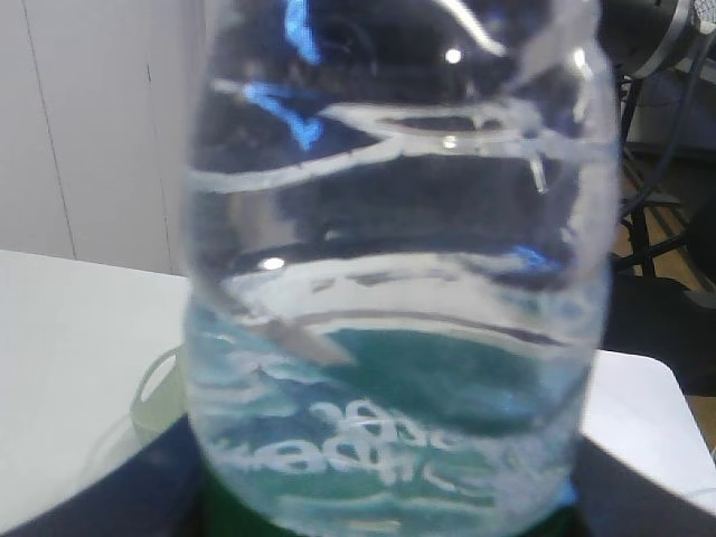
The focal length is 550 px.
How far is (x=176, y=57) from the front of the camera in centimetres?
158.3

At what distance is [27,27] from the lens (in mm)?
1084

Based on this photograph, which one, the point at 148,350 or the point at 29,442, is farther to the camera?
the point at 148,350

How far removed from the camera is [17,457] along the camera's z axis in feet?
1.88

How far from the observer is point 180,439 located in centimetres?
8.6

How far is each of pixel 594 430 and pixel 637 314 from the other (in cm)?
66.2

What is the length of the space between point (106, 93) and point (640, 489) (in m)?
1.48

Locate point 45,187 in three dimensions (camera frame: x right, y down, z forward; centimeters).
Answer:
(-67.7, -13.6, 120.0)

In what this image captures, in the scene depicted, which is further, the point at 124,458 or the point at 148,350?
the point at 148,350

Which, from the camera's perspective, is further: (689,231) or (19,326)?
(689,231)

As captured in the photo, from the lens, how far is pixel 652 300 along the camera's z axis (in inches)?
50.03

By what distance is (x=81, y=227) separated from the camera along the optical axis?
1331 millimetres

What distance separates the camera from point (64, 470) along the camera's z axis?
56.1 cm

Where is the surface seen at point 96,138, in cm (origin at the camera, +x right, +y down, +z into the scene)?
(-62.8, -26.9, 133.1)

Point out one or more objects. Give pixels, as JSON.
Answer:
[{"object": "small clear plastic water bottle", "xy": [398, 280]}]

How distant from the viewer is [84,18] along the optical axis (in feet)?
4.01

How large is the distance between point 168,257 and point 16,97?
0.75 meters

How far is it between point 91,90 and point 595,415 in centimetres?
123.3
